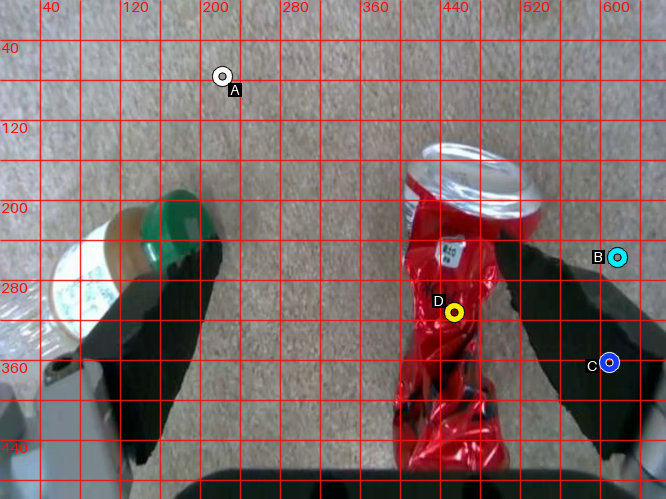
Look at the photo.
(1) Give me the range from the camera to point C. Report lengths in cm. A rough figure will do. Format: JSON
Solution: {"estimate_cm": 8}
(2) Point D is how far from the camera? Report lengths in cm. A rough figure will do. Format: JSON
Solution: {"estimate_cm": 15}
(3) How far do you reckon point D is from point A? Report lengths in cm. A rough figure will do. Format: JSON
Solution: {"estimate_cm": 17}
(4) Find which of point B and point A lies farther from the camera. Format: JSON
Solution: {"estimate": "point A"}
